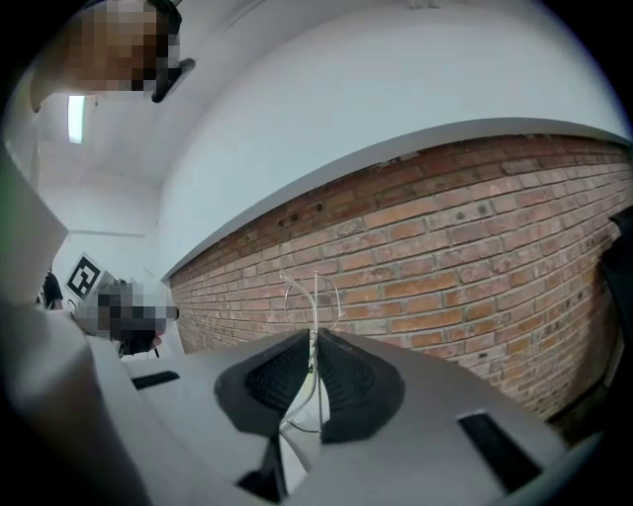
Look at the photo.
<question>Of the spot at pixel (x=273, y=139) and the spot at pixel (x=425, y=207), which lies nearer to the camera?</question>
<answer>Should be the spot at pixel (x=425, y=207).</answer>
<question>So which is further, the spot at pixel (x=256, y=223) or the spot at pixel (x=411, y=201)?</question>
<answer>My answer is the spot at pixel (x=256, y=223).</answer>
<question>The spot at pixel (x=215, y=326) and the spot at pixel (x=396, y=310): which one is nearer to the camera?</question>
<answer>The nearer one is the spot at pixel (x=396, y=310).</answer>
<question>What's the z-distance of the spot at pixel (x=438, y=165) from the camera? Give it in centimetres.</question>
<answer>36.1 centimetres or so.</answer>
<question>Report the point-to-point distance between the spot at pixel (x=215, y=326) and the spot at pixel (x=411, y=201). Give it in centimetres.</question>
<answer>Best guess: 136.7 centimetres.</answer>
